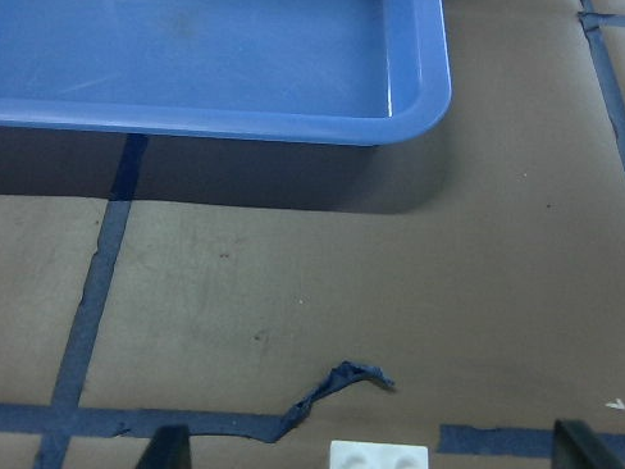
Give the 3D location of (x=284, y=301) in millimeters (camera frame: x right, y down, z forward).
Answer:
(-11, 27, 240)

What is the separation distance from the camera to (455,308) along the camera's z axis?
0.792 feet

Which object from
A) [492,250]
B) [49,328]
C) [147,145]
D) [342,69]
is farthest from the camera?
[342,69]

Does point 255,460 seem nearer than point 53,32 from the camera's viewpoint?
Yes

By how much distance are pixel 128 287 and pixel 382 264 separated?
0.104 meters

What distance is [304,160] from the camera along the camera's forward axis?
27.8cm

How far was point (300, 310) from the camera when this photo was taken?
23.9 cm

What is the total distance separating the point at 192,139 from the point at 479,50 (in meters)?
0.163

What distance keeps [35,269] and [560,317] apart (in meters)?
0.214

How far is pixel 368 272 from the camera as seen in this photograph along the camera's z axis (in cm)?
24.8

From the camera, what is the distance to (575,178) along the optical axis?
27.8cm

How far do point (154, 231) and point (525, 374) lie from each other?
0.529 ft

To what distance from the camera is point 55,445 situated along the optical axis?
0.209 metres

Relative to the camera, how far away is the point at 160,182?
0.268 metres

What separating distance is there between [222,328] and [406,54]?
6.43 inches

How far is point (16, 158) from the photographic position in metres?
0.272

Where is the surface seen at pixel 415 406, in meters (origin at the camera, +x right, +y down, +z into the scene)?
(0.038, 0.063, 0.220)

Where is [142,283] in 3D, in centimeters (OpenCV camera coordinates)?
(-6.8, 2.0, 24.2)

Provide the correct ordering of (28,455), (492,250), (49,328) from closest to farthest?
(28,455), (49,328), (492,250)

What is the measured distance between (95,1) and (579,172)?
27.2 cm

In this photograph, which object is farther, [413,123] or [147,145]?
[147,145]

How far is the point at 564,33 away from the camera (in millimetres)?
333
